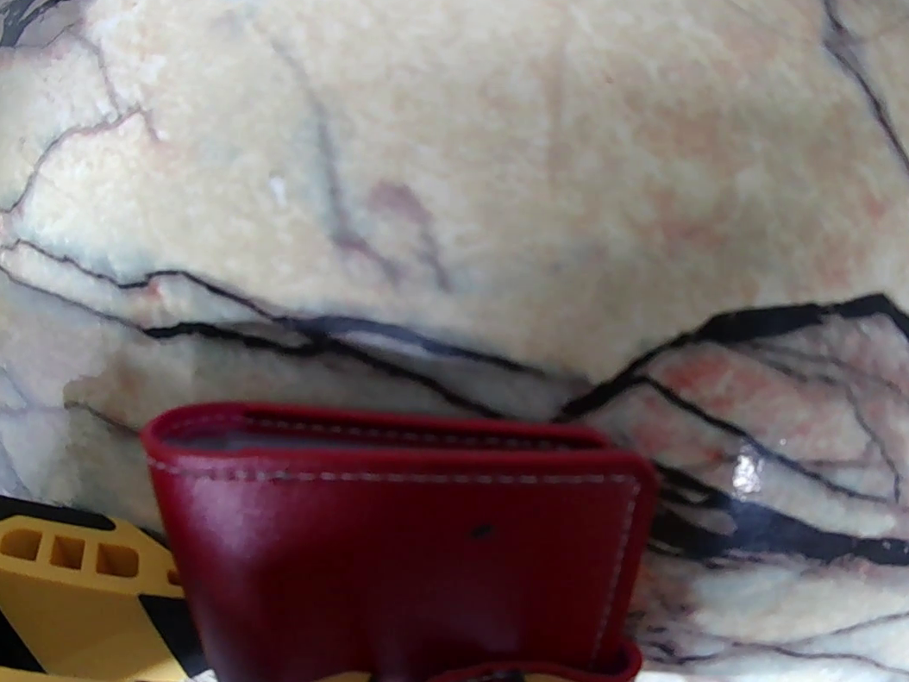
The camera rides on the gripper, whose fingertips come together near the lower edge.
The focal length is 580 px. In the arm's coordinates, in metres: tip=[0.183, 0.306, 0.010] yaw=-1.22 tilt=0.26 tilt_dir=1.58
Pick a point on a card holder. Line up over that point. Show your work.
Card holder: pixel (403, 547)
Going straight down, the gripper lands at: (465, 651)
Offset right in the picture ≈ -0.008 m
Offset up in the picture ≈ 0.027 m
Picture right, in the arm's axes = (cos(yaw), sin(yaw)) = (cos(-1.22), sin(-1.22)) = (0.344, -0.939)
Picture up, in the arm's axes = (-sin(yaw), cos(yaw)) = (0.939, 0.344)
Move = offset right · picture right + offset up · picture up = -0.008 · (0.344, -0.939) + 0.027 · (0.939, 0.344) = (0.023, 0.017) m
New position = tip + move = (0.183, 0.306) + (0.023, 0.017) = (0.206, 0.323) m
Length of the move = √(0.023² + 0.017²) = 0.029 m
Lined up before the move (within 0.02 m)? 0.029 ≥ 0.02, so no
